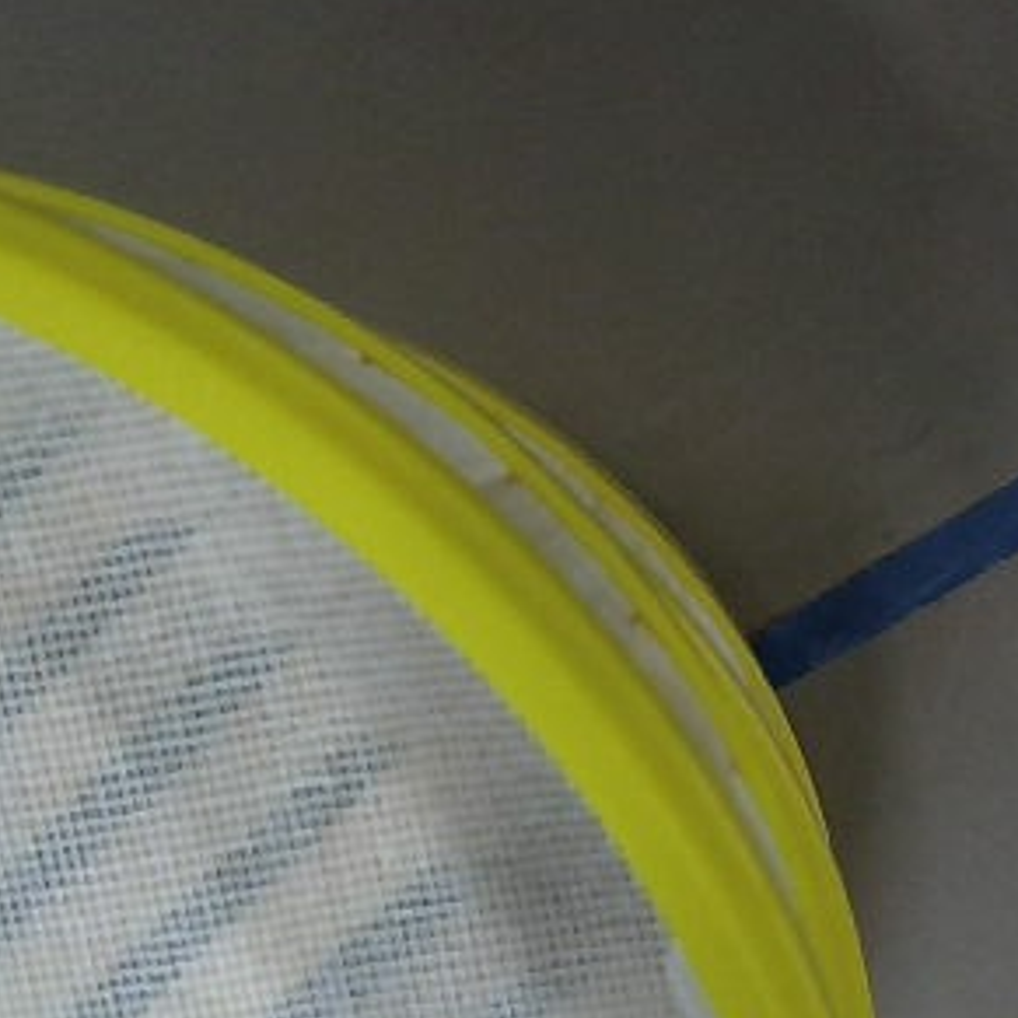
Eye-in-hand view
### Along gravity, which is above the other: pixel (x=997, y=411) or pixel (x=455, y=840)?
Pixel (x=455, y=840).

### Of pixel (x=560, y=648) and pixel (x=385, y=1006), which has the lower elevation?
Pixel (x=385, y=1006).

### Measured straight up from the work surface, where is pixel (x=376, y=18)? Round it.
0.00 metres.

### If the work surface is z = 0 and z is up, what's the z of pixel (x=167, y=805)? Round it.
0.10 metres.

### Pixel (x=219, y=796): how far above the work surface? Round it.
0.10 metres.

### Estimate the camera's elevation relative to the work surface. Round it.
0.25 metres.

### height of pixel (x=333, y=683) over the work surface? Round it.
0.10 metres.

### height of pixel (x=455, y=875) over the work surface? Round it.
0.10 metres.

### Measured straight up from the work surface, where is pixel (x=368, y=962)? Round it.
0.10 metres.

